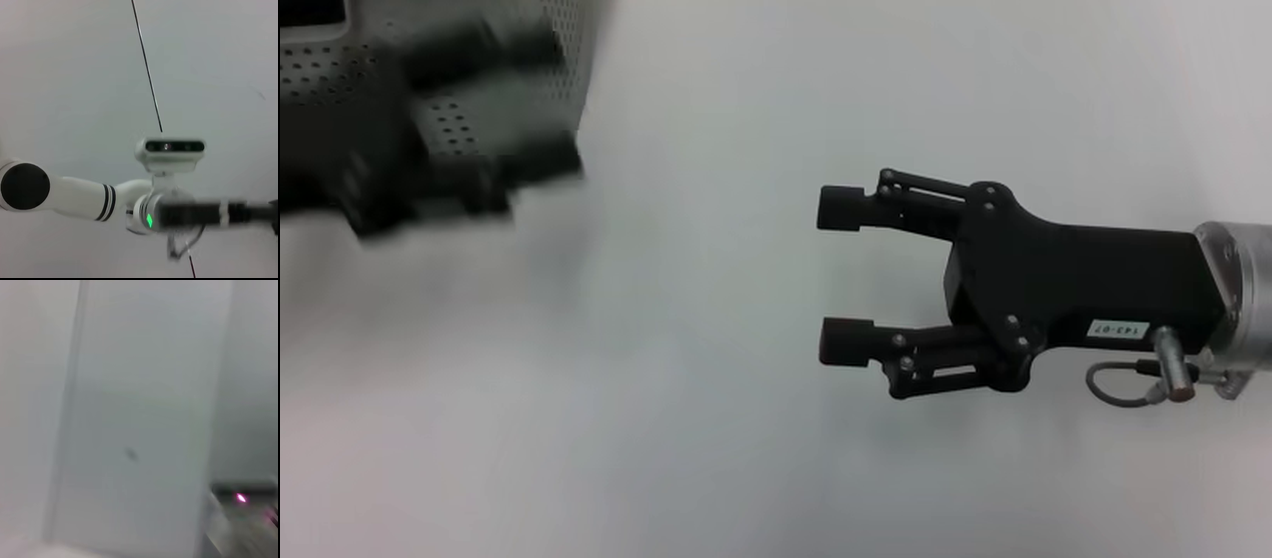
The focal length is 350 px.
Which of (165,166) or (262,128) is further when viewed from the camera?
(262,128)

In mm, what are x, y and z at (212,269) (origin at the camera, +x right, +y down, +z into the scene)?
(150, 265, 714)

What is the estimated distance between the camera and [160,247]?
0.716 metres

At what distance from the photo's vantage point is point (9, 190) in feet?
1.406

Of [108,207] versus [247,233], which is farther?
[247,233]

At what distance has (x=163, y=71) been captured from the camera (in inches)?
30.12

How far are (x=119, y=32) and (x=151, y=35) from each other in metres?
0.071

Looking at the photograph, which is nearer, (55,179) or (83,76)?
(55,179)

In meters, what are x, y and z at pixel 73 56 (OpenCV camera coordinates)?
(-0.141, -0.178, 0.765)

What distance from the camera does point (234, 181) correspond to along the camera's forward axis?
736mm

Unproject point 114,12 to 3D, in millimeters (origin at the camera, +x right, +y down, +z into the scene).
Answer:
(-52, -278, 778)

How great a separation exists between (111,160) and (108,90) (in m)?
0.150

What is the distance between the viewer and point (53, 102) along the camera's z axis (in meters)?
0.752

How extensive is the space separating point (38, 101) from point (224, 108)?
397 mm

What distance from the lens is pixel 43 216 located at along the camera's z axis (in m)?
0.719

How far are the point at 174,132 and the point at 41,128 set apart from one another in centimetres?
27.9

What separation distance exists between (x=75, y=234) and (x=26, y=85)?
0.328m

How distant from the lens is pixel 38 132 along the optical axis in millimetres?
743

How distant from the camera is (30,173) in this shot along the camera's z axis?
17.39 inches

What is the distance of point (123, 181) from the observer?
733 mm

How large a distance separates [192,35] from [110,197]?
17.35 inches
